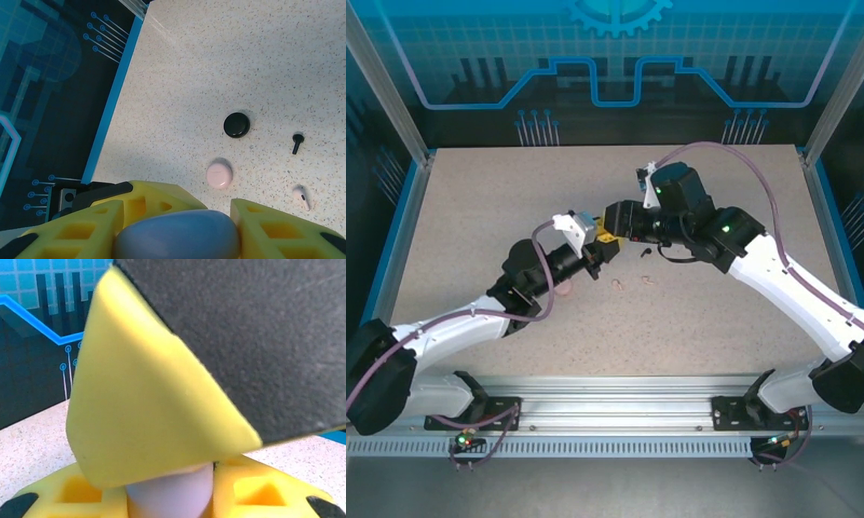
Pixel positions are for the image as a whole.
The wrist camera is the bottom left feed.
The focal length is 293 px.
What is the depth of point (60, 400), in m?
0.69
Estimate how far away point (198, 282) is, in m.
0.04
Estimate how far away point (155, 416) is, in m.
0.04
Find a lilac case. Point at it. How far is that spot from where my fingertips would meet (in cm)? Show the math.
Where the fingertips would meet: pixel (170, 463), depth ≈ 9.3 cm
Lilac case: pixel (171, 499), depth ≈ 5.9 cm
Ahead = object depth - fingertip depth = 5.9 - 9.3 = -3.4 cm
Right of the fingertips ≈ 0.0 cm
Down from the fingertips ≈ -0.5 cm
Distance = √(ahead² + right² + down²) = √((-3.4)² + 0.0² + (-0.5)²) = 3.4 cm
